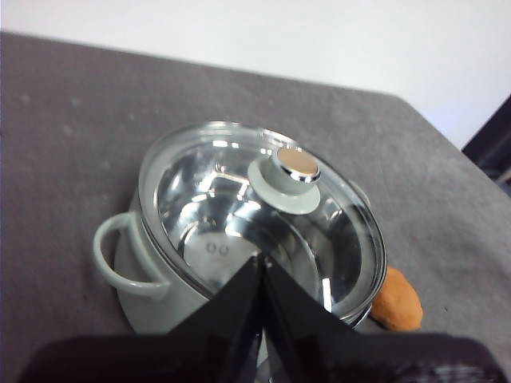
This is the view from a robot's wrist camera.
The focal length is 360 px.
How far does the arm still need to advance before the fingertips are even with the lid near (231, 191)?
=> That'd be 28.6 centimetres.
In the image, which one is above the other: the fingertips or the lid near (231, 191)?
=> The lid near (231, 191) appears above the fingertips in the image.
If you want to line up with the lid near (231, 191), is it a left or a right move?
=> Left, judging by the image.
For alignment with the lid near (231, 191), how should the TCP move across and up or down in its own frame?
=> Move the gripper 3.5 centimetres to the left and 7.8 centimetres down.
